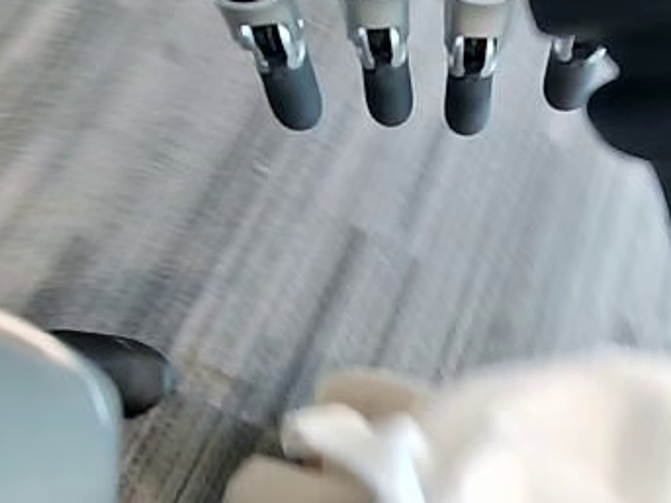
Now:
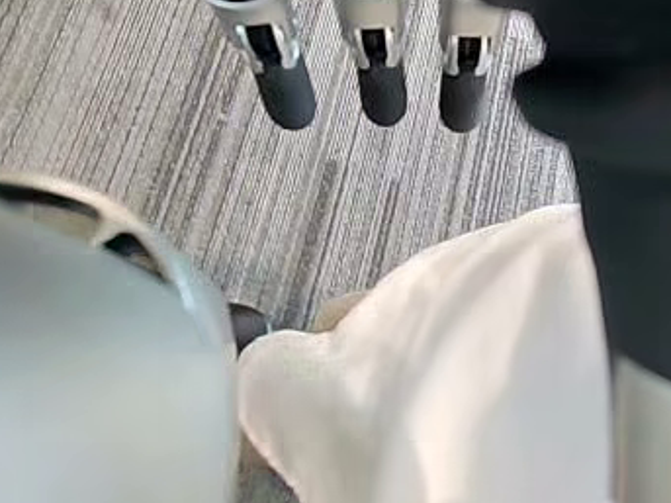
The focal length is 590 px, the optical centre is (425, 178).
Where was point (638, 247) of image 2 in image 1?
on the gripper
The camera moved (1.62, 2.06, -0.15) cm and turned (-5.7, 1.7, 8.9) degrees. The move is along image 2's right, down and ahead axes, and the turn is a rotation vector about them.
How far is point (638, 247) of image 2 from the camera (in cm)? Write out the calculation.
Same point in image 1: it moves with the camera, so can't triangulate
Depth: about 6.8 cm
